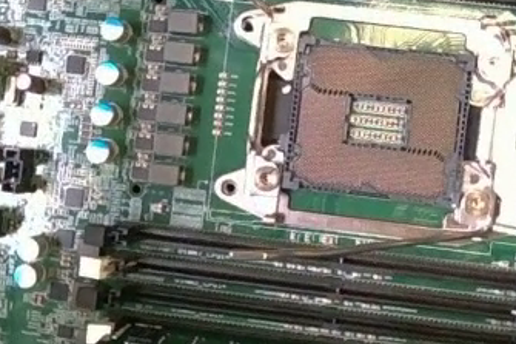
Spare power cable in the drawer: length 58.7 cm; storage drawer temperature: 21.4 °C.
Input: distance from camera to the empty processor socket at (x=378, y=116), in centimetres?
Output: 20.7 centimetres
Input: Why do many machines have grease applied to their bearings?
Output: Grease reduces friction and wear between the moving parts.
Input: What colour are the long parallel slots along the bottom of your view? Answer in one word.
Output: Black
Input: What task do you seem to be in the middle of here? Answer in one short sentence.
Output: It looks like computer hardware is being assembled or serviced, though no action is clearly under way.
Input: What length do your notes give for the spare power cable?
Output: The spare power cable is 58.7 cm long.
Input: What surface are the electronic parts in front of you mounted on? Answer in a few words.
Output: A green circuit board
